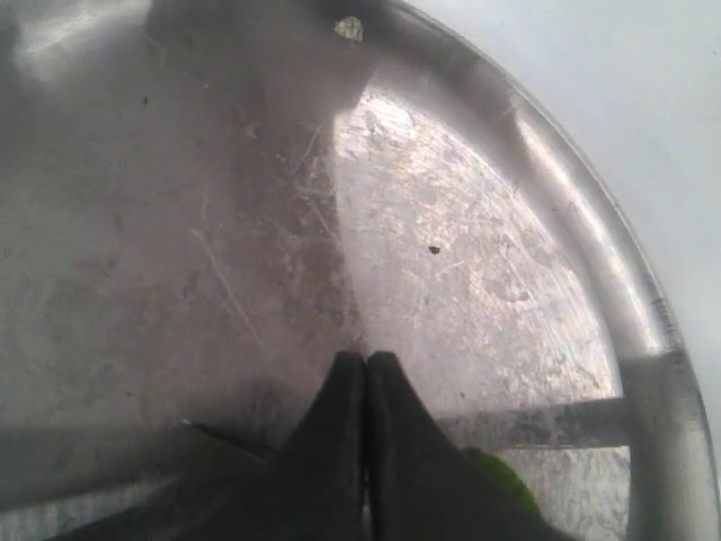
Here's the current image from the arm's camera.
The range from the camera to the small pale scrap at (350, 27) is 0.18 m.
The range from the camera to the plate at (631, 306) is 0.21 m.
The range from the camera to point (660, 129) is 0.29 m.
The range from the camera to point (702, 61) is 0.35 m.
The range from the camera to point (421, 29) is 0.19 m.
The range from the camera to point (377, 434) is 0.09 m.
